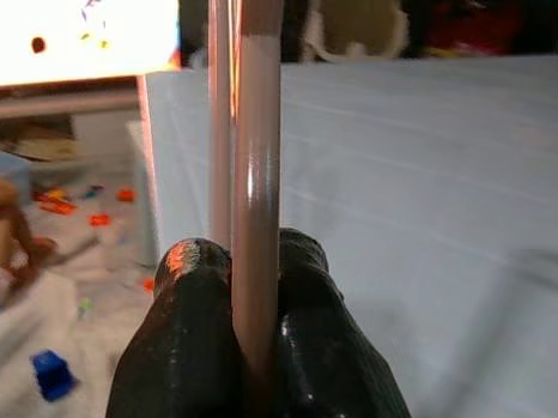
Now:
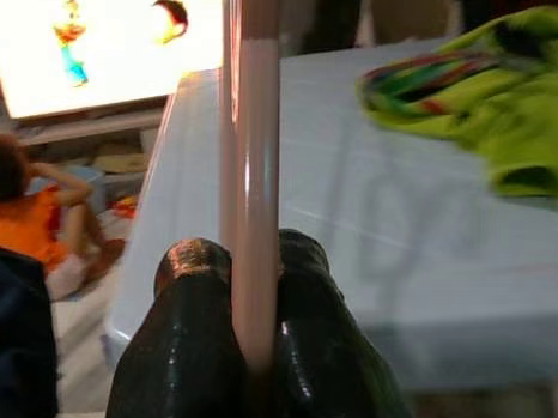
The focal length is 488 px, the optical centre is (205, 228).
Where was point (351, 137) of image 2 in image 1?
[395, 203]
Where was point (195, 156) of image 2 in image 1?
[208, 221]
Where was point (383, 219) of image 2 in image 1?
[515, 373]
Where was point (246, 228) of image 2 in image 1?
moved
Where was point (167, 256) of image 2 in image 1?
on the gripper
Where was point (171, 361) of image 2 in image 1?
on the gripper
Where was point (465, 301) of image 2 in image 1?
out of view
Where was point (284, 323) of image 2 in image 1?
on the gripper
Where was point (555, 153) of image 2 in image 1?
out of view
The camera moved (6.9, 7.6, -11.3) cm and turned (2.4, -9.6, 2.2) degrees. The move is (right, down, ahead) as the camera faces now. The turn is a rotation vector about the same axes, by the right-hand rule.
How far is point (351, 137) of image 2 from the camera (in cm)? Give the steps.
In image 1: (395, 203)
Lens distortion: small
Corrected for the turn = (395, 203) rotated by (-2.4, 9.6, -2.2) degrees = (495, 213)
Parallax in x = 495 - 351 = 144 px
Pixels from centre = 495 - 205 = 290 px
Depth = (focal length * move right - pixels from centre * move ahead) / parallax = (488 * 6.9 - 290 * (-11.3)) / 144 = (3367.2 - (-3277)) / 144 = 6644.2 / 144 = 46.1 cm
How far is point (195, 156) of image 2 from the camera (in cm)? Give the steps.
In image 1: (208, 221)
Lens distortion: small
Corrected for the turn = (208, 221) rotated by (-2.4, 9.6, -2.2) degrees = (291, 240)
Parallax in x = 291 - 195 = 96 px
Pixels from centre = 291 - 205 = 86 px
Depth = (focal length * move right - pixels from centre * move ahead) / parallax = (488 * 6.9 - 86 * (-11.3)) / 96 = (3367.2 - (-971.8)) / 96 = 4339 / 96 = 45.2 cm
